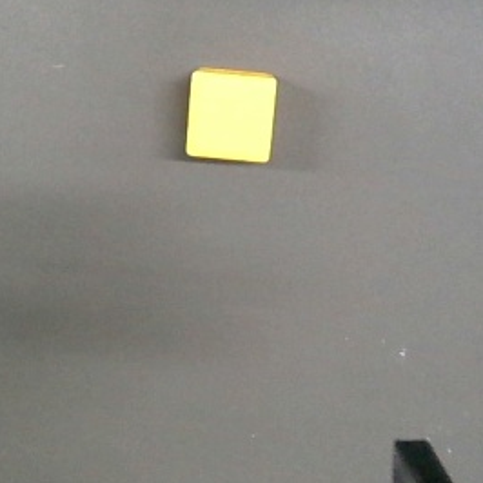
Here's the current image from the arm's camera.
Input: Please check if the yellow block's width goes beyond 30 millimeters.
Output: yes
